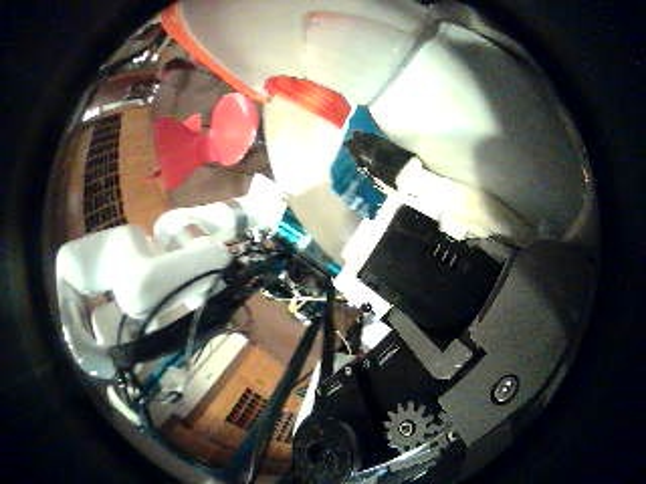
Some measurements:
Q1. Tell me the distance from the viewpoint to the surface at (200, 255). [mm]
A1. about 189mm

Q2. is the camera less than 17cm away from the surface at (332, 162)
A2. no

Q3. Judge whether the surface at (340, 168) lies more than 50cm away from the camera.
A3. no

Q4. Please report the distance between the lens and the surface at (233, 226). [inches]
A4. about 12.6in

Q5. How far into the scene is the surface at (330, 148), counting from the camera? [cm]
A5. about 29.2cm

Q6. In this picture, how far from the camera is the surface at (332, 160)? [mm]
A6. about 300mm

